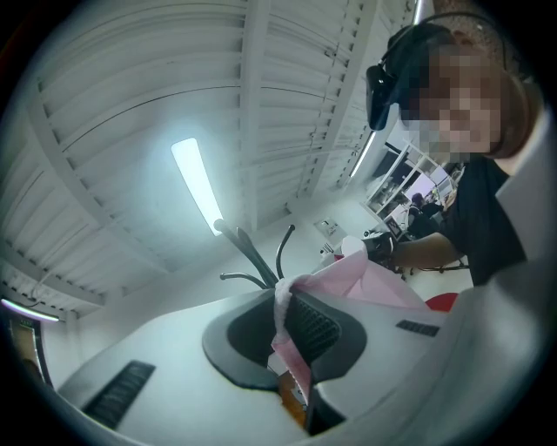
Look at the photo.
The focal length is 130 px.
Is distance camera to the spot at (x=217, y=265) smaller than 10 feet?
yes
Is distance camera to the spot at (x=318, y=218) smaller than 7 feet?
no
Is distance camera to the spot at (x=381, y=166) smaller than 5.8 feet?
no
